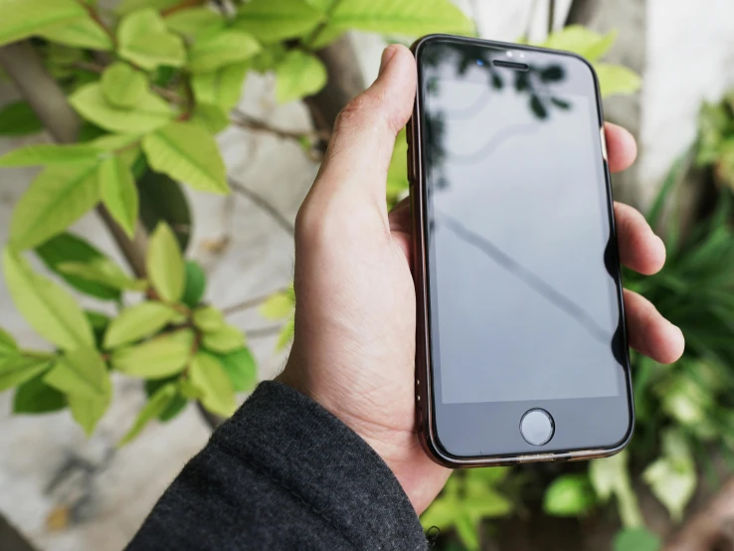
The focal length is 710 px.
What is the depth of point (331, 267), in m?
0.211
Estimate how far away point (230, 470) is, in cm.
18.4
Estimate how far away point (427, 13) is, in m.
0.209
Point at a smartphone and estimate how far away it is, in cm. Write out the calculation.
Pixel: (514, 259)
Endpoints: (496, 44), (532, 459)
Size in the image = √((532 − 496)² + (459 − 44)²) = 417 px
True size ≈ 14.5 cm
Distance from the camera = focal length × true size ÷ size in the image = 710 × 14.5 ÷ 417 = 24.7 cm
